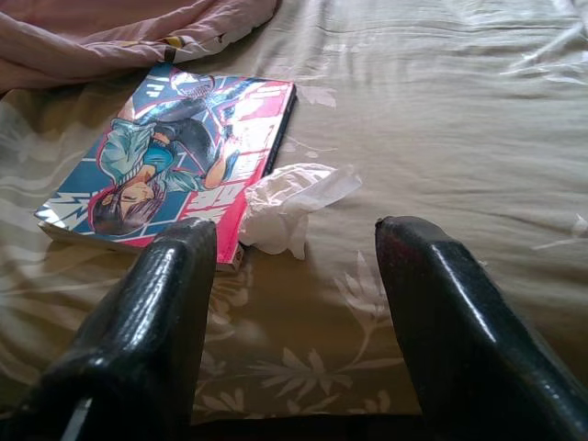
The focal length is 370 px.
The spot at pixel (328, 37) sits 43.5 cm from the camera.
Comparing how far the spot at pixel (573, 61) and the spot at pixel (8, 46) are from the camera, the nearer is the spot at pixel (8, 46).
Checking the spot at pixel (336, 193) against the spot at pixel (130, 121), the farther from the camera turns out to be the spot at pixel (130, 121).
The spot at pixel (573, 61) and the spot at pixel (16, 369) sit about 59.2 cm from each other.
